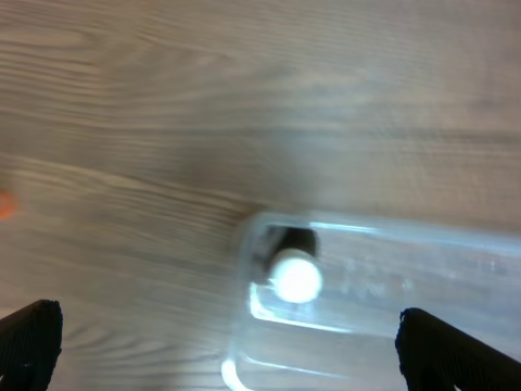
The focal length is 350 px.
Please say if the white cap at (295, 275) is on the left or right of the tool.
Right for the white cap at (295, 275).
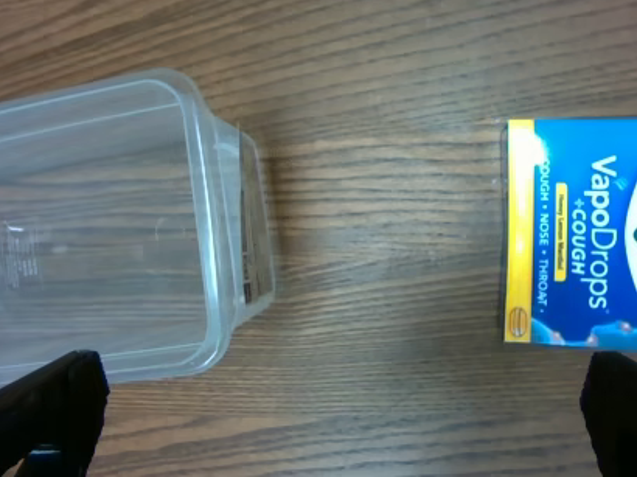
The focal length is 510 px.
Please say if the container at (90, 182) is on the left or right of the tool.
Left for the container at (90, 182).
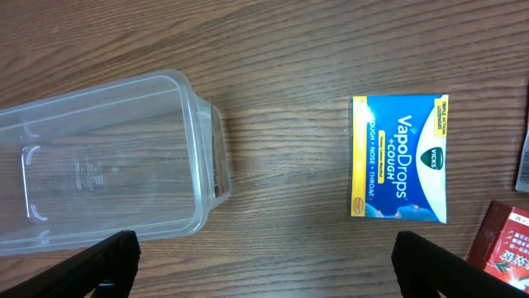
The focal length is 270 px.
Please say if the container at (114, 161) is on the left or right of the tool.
Left for the container at (114, 161).
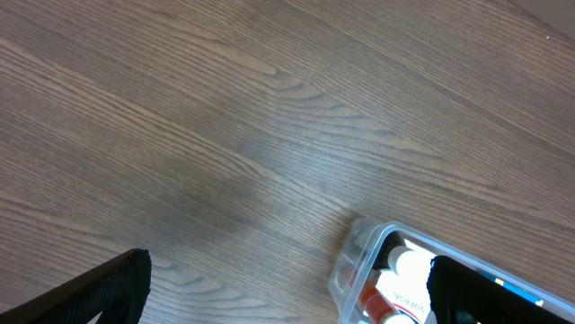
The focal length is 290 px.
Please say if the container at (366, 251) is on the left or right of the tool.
Right for the container at (366, 251).
